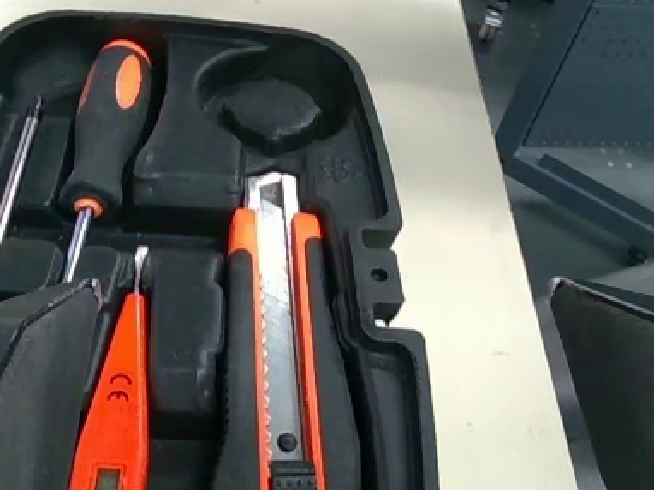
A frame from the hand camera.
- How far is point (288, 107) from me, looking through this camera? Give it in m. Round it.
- 0.25 metres
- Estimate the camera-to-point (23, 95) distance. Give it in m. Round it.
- 0.24 metres
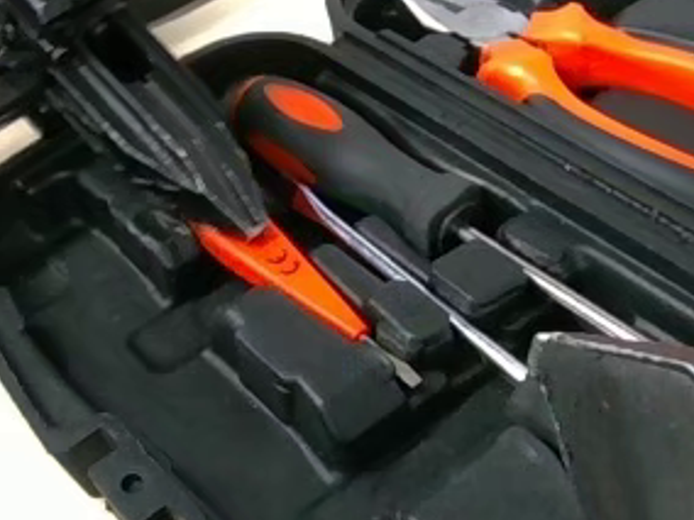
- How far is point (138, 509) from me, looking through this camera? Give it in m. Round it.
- 0.20 metres
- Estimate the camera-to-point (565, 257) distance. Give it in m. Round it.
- 0.25 metres
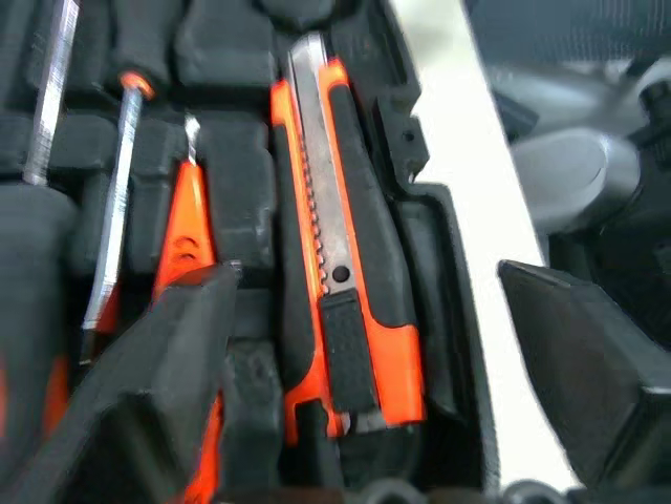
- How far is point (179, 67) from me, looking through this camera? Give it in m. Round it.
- 0.14 metres
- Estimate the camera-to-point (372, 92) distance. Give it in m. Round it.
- 0.15 metres
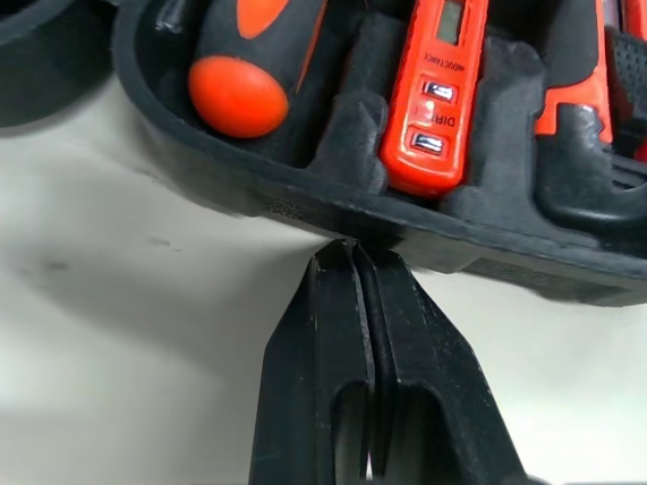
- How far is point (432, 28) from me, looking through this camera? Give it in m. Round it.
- 0.10 metres
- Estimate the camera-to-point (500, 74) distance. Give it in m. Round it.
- 0.10 metres
